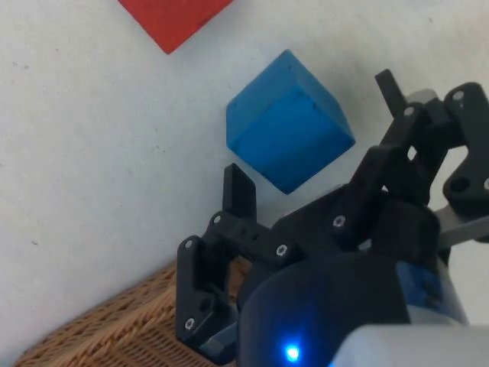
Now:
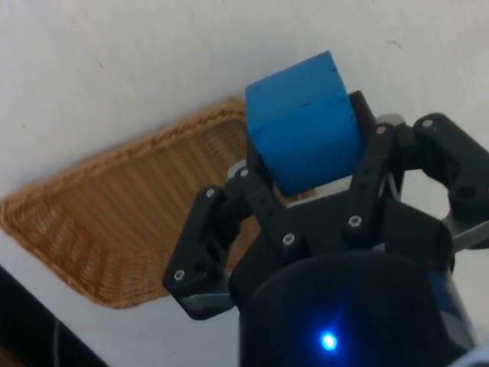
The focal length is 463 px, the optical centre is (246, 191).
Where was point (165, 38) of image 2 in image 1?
[103, 205]
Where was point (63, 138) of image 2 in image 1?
[16, 322]
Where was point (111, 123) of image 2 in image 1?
[65, 298]
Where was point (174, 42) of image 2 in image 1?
[115, 207]
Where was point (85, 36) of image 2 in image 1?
[6, 222]
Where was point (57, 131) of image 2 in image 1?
[7, 317]
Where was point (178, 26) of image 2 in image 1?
[115, 191]
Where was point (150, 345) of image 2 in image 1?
out of view
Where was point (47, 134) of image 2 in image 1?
out of view
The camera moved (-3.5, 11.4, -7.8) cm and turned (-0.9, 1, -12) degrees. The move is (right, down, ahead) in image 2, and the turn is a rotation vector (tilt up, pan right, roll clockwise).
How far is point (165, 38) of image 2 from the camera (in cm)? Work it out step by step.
In image 1: (103, 205)
Lens distortion: small
Corrected for the turn = (103, 205) rotated by (0.9, -1, 12) degrees = (95, 167)
Parallax in y = 167 − 38 = 129 px
Pixels from centre = 167 − 191 = -24 px
Depth = (focal length × move down − pixels from centre × move ahead) / parallax = (463 × 11.4 − (-24) × (-7.8)) / 129 = (5278.2 − 187.2) / 129 = 5091 / 129 = 39.5 cm
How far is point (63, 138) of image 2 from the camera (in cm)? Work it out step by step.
In image 1: (16, 322)
Lens distortion: small
Corrected for the turn = (16, 322) rotated by (0.9, -1, 12) degrees = (-15, 264)
Parallax in y = 264 − 138 = 126 px
Pixels from centre = 264 − 191 = 73 px
Depth = (focal length × move down − pixels from centre × move ahead) / parallax = (463 × 11.4 − 73 × (-7.8)) / 126 = (5278.2 − (-569.4)) / 126 = 5847.6 / 126 = 46.4 cm
